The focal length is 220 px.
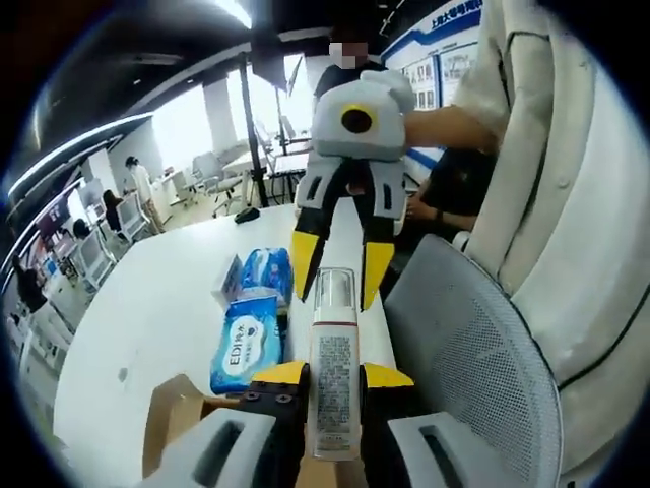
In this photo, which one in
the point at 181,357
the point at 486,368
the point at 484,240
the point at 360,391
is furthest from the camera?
the point at 181,357

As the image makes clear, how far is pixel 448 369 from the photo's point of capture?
0.770ft

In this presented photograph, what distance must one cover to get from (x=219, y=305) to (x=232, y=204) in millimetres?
2814

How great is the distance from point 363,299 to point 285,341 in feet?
0.82

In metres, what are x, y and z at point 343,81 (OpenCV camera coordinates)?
(0.007, -0.143, 0.121)

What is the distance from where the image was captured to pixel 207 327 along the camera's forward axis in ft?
1.22

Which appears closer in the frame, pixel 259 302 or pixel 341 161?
pixel 341 161

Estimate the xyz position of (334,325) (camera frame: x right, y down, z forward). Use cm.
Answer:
(0.0, 3.5, 12.0)

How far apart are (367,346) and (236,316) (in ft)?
0.77

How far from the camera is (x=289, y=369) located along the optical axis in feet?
0.32

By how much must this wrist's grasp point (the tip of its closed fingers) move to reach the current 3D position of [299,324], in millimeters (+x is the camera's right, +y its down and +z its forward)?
(-62, 56, 246)

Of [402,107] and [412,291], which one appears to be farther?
[412,291]

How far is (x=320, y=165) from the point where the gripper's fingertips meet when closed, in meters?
0.15

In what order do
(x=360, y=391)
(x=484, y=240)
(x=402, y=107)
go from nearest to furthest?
(x=360, y=391) → (x=402, y=107) → (x=484, y=240)

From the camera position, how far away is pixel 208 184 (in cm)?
233.9

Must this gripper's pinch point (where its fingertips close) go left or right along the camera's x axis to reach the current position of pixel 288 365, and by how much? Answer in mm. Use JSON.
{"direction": "left", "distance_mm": 22}

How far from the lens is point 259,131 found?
0.86 metres

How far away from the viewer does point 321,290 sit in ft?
0.45

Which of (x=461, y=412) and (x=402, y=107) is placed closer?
(x=402, y=107)

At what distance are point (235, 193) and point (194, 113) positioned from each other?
2413 mm

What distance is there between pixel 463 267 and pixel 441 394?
0.579ft

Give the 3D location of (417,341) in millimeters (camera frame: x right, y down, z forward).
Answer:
(129, 117, 300)

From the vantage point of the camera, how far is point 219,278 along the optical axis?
39.4cm

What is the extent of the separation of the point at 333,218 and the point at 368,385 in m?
0.60

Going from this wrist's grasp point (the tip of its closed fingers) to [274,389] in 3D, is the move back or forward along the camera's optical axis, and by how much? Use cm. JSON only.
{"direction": "back", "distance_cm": 4.8}

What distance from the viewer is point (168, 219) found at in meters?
3.01

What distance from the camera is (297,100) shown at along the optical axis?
284.6 centimetres
